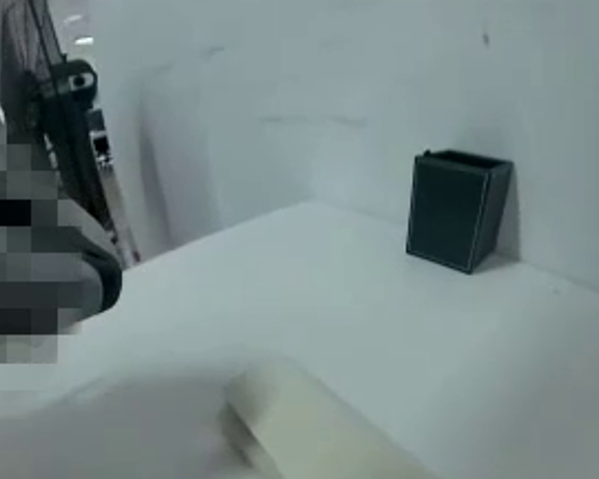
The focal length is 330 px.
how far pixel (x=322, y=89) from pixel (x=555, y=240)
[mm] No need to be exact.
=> approximately 418 mm
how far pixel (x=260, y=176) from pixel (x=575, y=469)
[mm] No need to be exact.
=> approximately 723 mm
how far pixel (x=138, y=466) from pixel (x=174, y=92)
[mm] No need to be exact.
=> approximately 952 mm
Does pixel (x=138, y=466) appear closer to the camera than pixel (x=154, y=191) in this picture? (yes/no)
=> yes
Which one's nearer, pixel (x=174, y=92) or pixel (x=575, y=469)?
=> pixel (x=575, y=469)
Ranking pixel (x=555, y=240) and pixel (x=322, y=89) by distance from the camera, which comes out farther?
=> pixel (x=322, y=89)
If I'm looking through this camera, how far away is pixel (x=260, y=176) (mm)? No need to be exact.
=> approximately 751 mm
